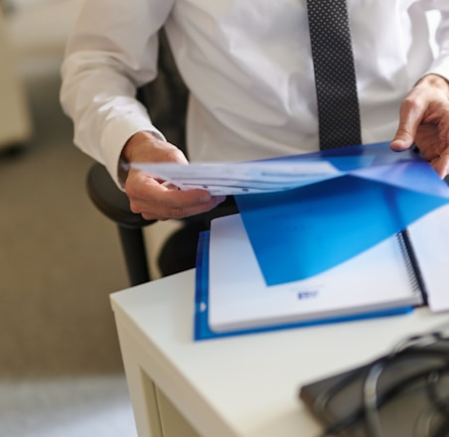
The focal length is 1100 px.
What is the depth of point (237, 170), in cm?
107.0
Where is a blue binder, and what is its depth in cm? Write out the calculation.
Pixel: (204, 305)
Edges: (196, 295), (410, 311)
Apparent span = sqrt((410 - 196)^2 + (311 - 295)^2) = 215 px
Physical span: about 21.7 cm
Depth = focal length * physical span / apparent span = 1100 * 21.7 / 215 = 111.0 cm
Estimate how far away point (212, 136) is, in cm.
152.2
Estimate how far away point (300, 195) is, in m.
1.195
